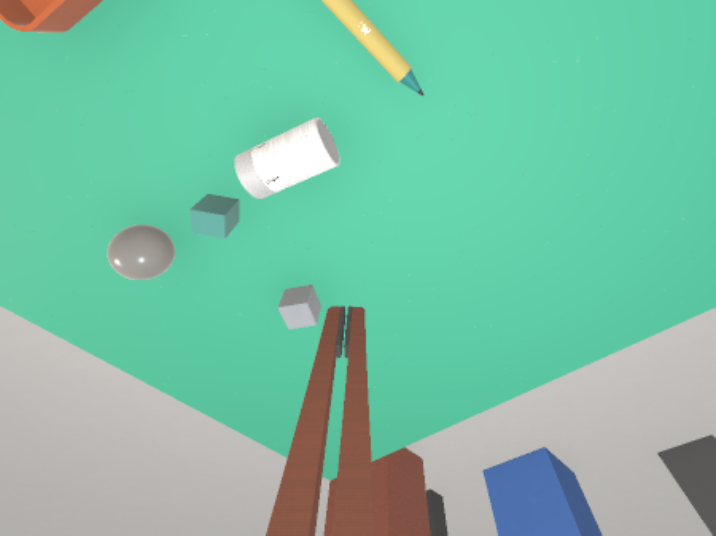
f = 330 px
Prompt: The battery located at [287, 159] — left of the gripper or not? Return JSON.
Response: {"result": true}

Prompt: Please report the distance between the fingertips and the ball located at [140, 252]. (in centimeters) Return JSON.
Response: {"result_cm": 20.1}

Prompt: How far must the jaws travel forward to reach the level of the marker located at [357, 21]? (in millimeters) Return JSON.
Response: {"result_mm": 136}

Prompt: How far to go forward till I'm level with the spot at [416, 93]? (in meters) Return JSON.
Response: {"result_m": 0.147}

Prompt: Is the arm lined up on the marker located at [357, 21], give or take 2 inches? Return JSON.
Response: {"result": false}

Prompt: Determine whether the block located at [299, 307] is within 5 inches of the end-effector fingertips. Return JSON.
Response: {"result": false}

